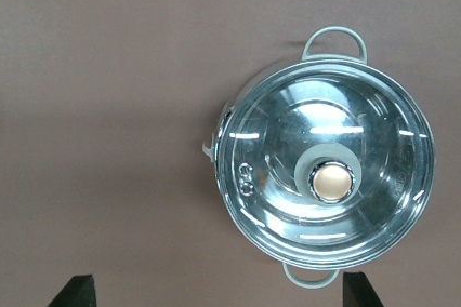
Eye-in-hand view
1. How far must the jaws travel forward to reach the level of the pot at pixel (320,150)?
Approx. 286 millimeters.
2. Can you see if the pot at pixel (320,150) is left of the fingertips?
No.
